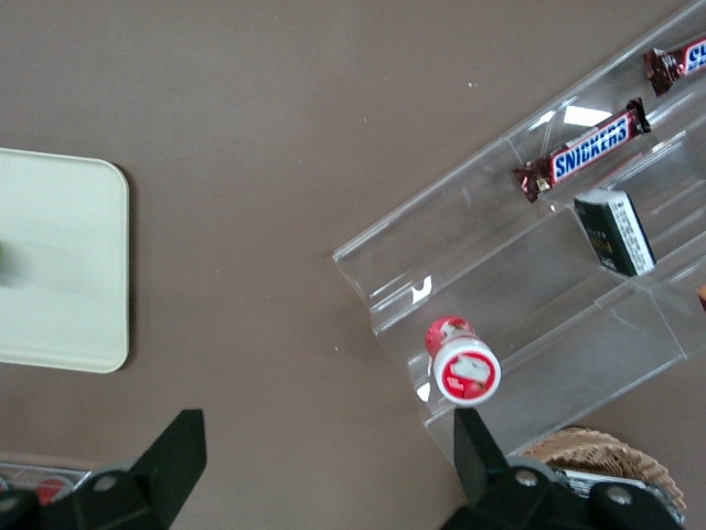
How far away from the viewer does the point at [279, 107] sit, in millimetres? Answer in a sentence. Relative to the camera, the point at [279, 107] sits at a depth of 479 mm.
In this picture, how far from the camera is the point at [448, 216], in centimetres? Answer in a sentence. The distance from the camera to the point at [448, 216] is 50.0 cm.
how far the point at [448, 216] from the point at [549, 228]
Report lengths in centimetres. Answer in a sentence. Measured point to point, the point at [448, 216] and the point at [549, 228] are 11.9 cm apart.
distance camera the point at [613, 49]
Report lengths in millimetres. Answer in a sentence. The point at [613, 49] has a depth from the camera of 461 mm.
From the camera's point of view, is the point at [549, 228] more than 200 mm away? Yes.
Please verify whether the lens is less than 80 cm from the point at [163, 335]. Yes.
